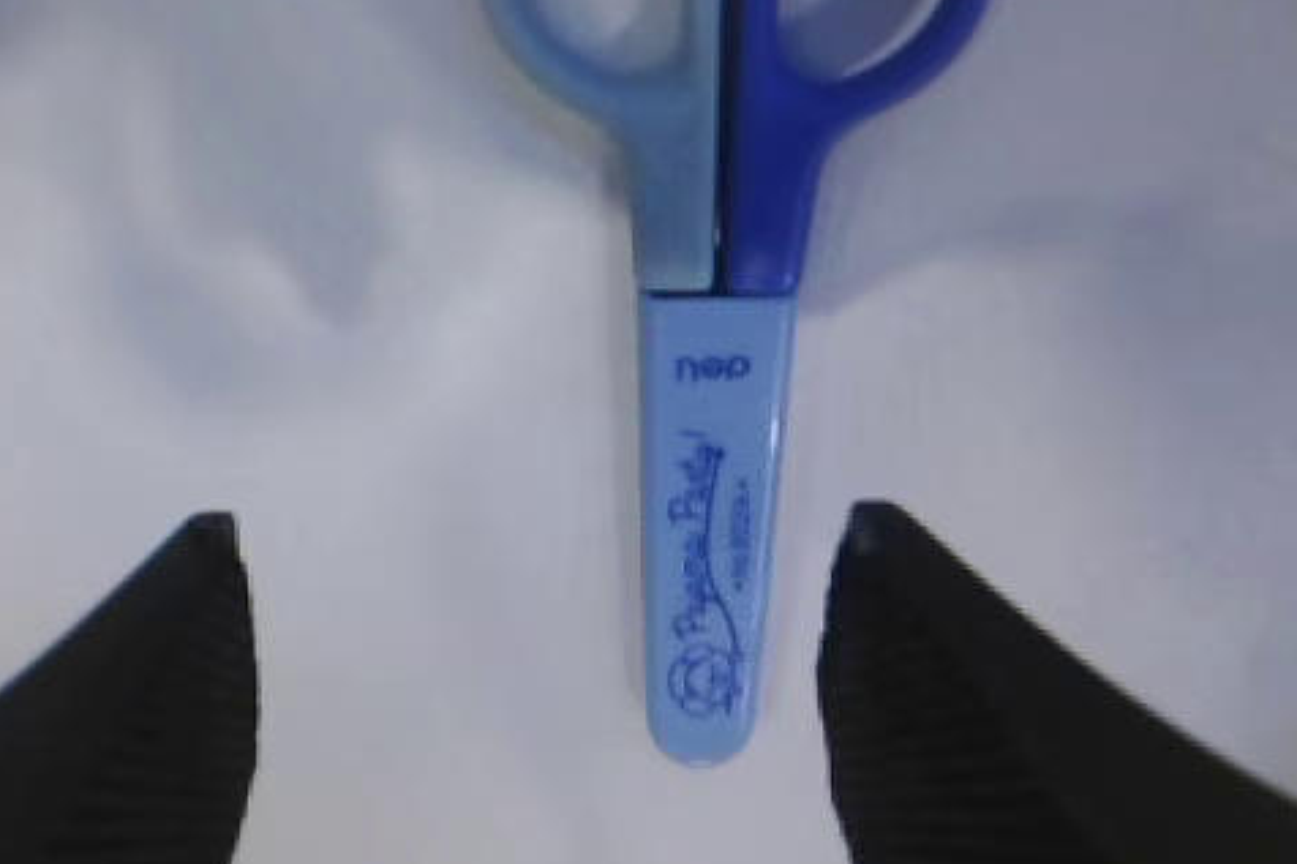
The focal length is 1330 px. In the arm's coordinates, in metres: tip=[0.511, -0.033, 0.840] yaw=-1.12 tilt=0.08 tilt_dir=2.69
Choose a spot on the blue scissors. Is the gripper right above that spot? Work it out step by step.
Blue scissors: pixel (723, 303)
Going straight down, the gripper lands at: (544, 308)
Error right in the picture ≈ 0.021 m
Error up in the picture ≈ 0.004 m
Picture right, in the arm's axes = (cos(yaw), sin(yaw)) = (cos(-1.12), sin(-1.12)) = (0.436, -0.900)
Picture up, in the arm's axes = (-sin(yaw), cos(yaw)) = (0.900, 0.436)
Move = error right × picture right + error up × picture up = 0.021 × (0.436, -0.900) + 0.004 × (0.900, 0.436) = (0.013, -0.017) m
Goal = tip + move = (0.511, -0.033) + (0.013, -0.017) = (0.524, -0.050) m
Length of the move = √(0.013² + (-0.017)²) = 0.021 m
Lined up (within 0.02 m)? 0.021 ≥ 0.02, so no
